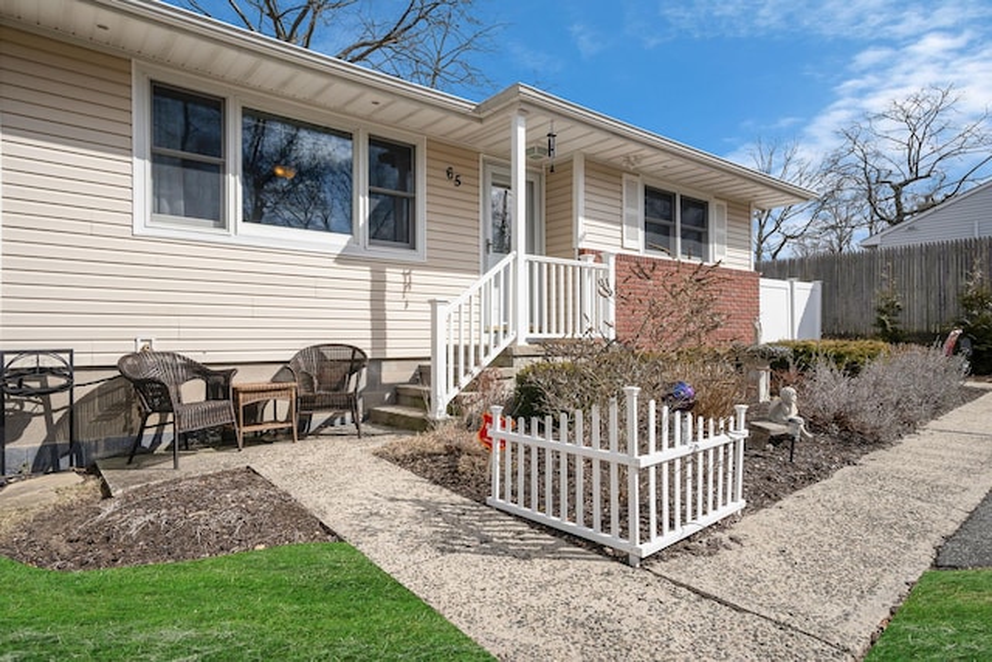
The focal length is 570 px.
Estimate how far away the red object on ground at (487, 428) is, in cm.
415.6
